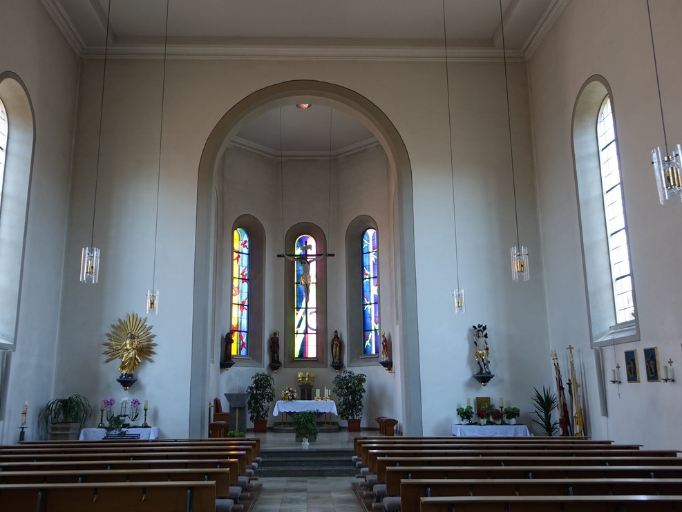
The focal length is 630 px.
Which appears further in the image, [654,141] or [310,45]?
[310,45]

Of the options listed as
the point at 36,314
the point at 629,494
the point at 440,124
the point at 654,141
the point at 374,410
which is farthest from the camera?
the point at 374,410

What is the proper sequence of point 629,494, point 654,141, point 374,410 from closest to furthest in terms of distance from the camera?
point 629,494
point 654,141
point 374,410

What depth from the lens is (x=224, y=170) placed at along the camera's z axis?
16.1 m

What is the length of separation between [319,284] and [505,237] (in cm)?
697

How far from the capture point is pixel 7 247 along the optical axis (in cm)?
915

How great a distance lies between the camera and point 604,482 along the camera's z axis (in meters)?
4.02

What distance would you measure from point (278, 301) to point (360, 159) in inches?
178

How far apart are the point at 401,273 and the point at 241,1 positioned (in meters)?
5.55

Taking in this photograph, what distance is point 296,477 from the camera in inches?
395

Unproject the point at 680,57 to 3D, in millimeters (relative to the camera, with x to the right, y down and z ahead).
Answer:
(3823, -2237, 7212)

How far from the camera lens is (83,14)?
10.8 meters

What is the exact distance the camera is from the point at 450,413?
1082 cm

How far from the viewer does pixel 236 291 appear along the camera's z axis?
658 inches

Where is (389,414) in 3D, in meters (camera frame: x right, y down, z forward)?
(1.14, 3.76, 15.00)

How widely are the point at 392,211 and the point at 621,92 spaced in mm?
5759

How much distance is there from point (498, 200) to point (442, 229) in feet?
3.95

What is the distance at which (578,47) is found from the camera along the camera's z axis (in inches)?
392

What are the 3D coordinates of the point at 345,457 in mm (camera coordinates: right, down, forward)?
(81, 3503, 10993)

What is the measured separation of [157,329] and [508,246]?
640 cm

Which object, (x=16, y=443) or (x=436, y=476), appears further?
(x=16, y=443)

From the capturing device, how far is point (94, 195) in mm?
11247

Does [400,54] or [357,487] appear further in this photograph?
[400,54]
